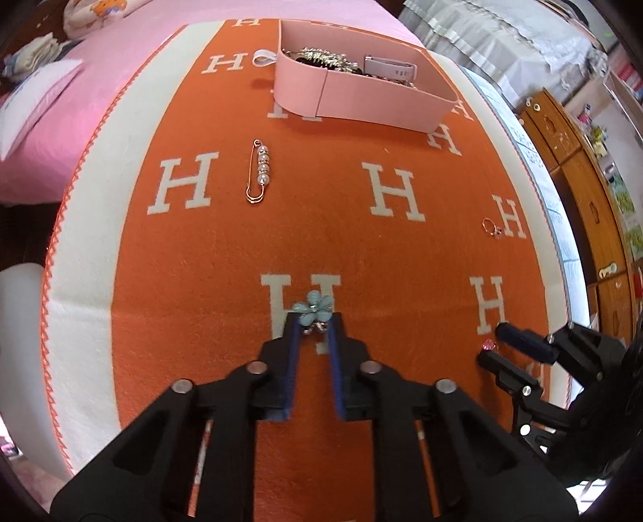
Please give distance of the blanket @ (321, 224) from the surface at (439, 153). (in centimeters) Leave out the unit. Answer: 15
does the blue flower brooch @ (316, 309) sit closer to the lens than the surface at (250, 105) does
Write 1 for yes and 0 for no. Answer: 1
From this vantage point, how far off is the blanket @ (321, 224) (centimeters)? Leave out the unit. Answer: 15
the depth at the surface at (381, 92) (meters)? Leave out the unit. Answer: 0.16
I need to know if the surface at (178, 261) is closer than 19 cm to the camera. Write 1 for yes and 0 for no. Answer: 1
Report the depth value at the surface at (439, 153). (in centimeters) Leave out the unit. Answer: 20
